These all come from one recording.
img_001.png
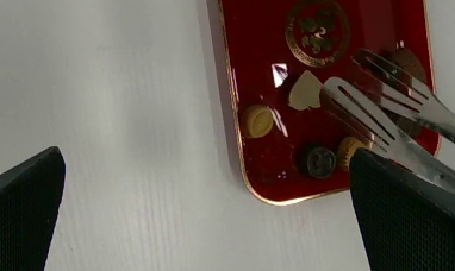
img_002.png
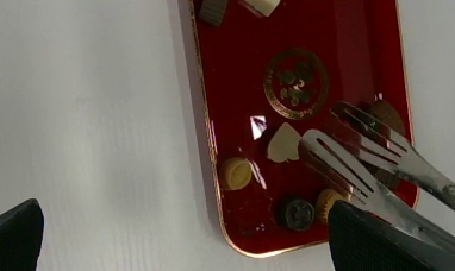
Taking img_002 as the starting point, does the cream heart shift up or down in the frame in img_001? Up
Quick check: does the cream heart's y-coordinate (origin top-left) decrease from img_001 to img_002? No
